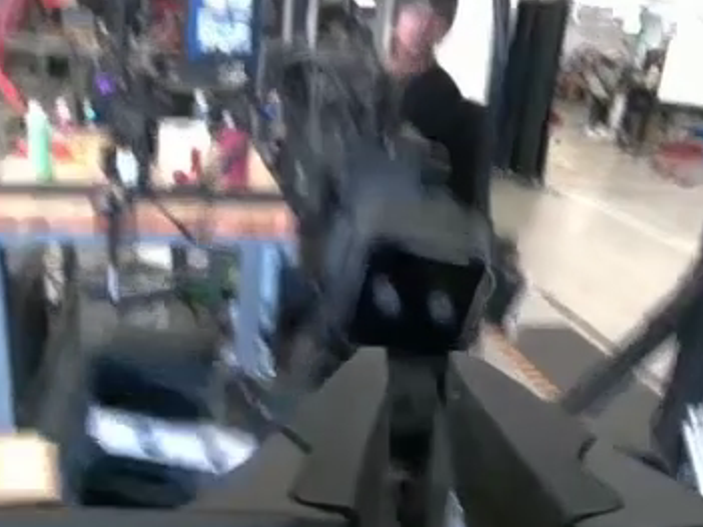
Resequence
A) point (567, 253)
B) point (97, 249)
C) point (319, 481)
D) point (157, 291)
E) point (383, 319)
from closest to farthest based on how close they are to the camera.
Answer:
1. point (319, 481)
2. point (383, 319)
3. point (97, 249)
4. point (157, 291)
5. point (567, 253)

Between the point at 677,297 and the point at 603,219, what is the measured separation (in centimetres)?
463.9

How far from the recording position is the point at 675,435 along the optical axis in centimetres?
61.9

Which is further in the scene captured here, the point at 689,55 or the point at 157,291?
the point at 689,55

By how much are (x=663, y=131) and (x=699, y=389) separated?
17.203ft

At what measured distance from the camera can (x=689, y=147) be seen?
527.6 centimetres

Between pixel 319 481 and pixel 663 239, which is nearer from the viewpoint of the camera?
pixel 319 481

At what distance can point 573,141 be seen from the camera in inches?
212.72

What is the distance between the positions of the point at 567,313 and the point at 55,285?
240.0cm

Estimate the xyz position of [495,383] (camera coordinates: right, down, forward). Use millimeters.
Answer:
(20, 17, 89)

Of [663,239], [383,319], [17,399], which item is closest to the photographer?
[383,319]

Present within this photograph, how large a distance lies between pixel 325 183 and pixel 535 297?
3395mm

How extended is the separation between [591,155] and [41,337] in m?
4.64

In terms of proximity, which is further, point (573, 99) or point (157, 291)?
point (573, 99)

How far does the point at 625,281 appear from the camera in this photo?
12.269 feet

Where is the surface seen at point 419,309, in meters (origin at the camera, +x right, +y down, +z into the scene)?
(0.023, 0.015, 0.214)

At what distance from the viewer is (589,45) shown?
487.8cm

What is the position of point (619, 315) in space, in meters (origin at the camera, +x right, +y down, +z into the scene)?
(1.363, 0.264, 3.257)

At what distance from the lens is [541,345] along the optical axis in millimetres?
3033

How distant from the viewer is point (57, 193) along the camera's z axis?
148.0cm

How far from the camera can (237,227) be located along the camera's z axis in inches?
57.32

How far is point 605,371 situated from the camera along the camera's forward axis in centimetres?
57.7
